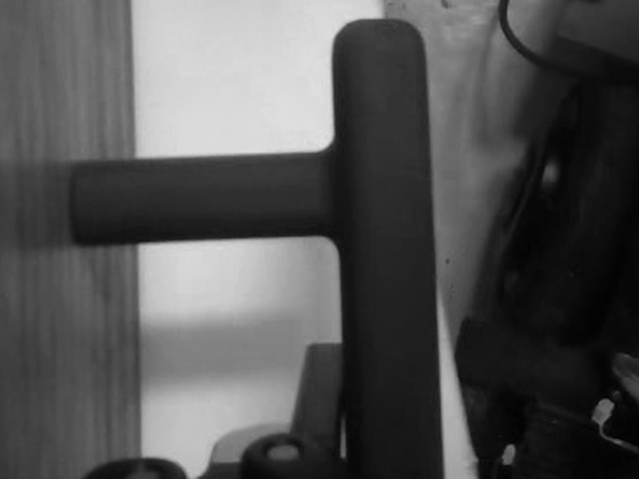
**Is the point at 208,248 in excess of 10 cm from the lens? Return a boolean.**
true

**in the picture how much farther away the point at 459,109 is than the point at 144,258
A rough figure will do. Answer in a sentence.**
The distance from the camera to the point at 459,109 exceeds that to the point at 144,258 by 57 cm.

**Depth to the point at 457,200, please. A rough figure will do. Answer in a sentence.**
Seen from the camera, the point at 457,200 lies at a depth of 81 cm.

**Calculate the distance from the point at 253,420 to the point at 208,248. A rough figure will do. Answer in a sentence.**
A string stretched from the point at 253,420 to the point at 208,248 would measure 4 cm.

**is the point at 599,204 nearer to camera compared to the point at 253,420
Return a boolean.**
false

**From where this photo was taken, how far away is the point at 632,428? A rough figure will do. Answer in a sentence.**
The distance from the camera to the point at 632,428 comes out to 61 cm.

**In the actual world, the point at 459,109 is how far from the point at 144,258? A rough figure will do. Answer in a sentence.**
Taking depth into account, the point at 459,109 and the point at 144,258 are 60 cm apart.

